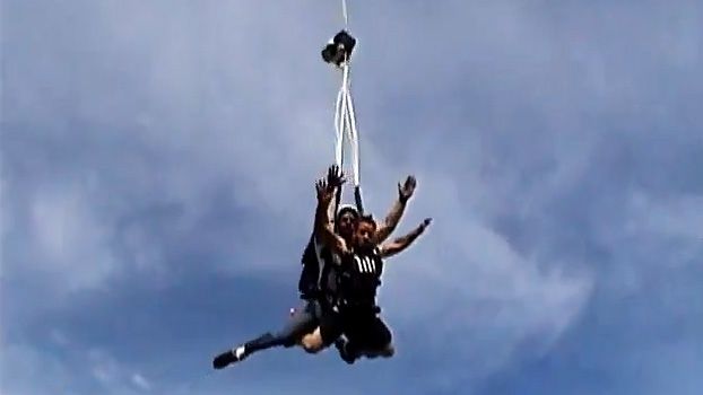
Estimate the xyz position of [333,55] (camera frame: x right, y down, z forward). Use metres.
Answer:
(-0.15, -1.23, 10.16)

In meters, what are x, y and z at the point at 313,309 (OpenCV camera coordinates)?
(-0.35, 1.03, 10.77)

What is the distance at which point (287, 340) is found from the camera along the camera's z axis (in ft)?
35.8

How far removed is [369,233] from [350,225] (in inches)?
6.9

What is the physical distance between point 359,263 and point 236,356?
1.55 m

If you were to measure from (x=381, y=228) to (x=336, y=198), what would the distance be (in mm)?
609

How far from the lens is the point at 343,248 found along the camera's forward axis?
402 inches

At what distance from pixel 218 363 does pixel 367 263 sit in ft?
5.70

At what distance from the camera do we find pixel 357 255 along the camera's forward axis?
10.2 m

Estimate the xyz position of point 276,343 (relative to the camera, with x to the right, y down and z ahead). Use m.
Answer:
(-0.70, 1.36, 10.91)

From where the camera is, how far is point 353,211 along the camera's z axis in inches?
412

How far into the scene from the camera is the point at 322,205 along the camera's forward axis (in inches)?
391

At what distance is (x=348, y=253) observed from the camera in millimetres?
10188

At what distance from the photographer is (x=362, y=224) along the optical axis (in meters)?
10.4

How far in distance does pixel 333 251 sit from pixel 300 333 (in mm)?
1076

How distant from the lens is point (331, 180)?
9.70 metres

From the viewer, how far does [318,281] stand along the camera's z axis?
10.5m
